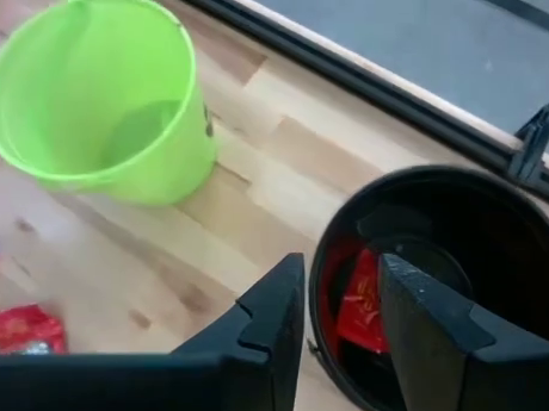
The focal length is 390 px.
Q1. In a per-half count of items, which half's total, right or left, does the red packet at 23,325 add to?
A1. left

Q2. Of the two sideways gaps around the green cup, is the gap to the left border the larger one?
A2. no

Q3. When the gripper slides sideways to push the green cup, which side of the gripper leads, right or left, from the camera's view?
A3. left

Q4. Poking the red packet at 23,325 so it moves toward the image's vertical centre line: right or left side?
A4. left

